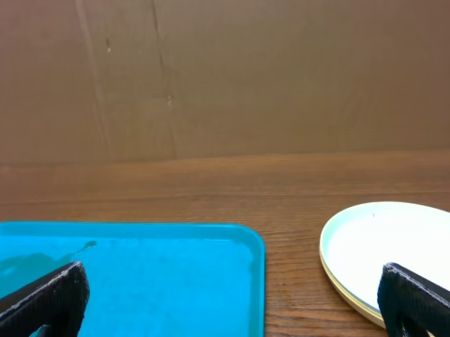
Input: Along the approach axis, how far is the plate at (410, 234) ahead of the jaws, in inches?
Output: about 9.0 inches
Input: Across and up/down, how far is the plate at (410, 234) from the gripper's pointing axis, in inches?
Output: right 8.4 inches, down 6.1 inches
